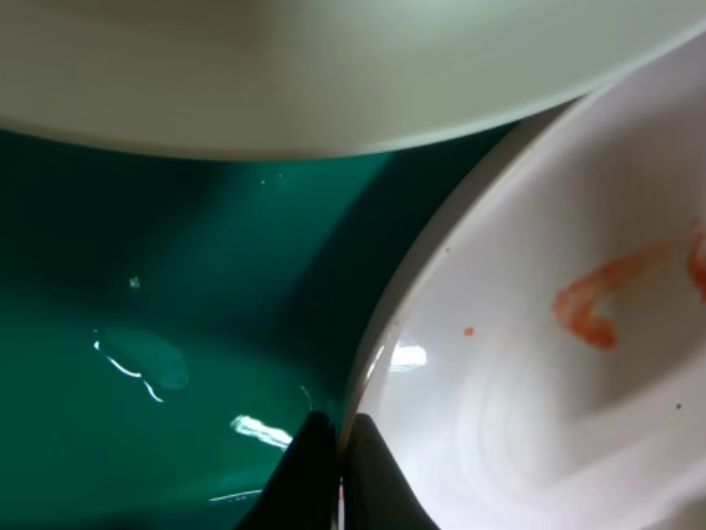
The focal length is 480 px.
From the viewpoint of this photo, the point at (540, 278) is 0.100 meters away.
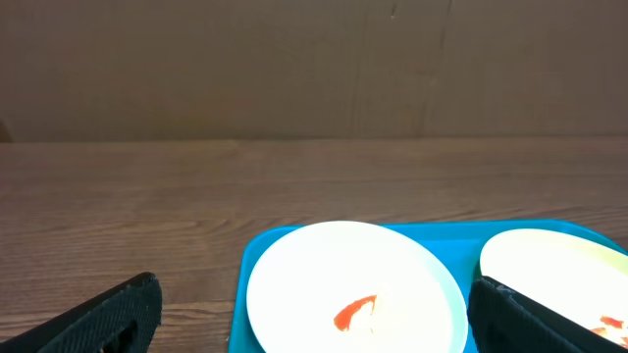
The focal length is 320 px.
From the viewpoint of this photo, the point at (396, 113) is 0.617 meters away.
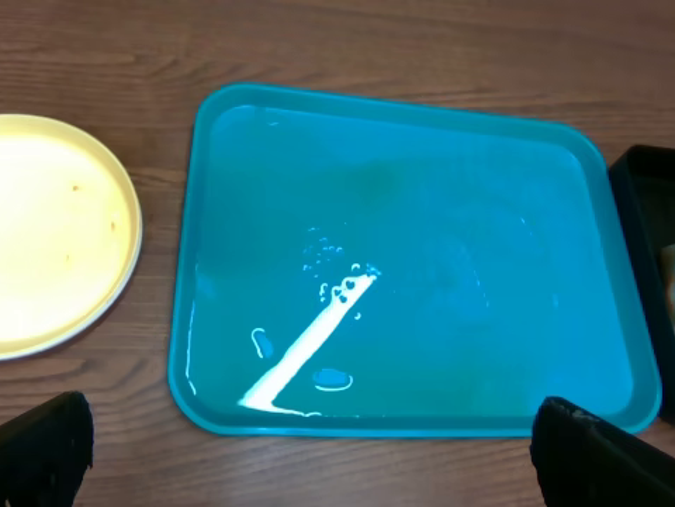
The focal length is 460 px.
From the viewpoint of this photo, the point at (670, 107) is 0.564 meters away.
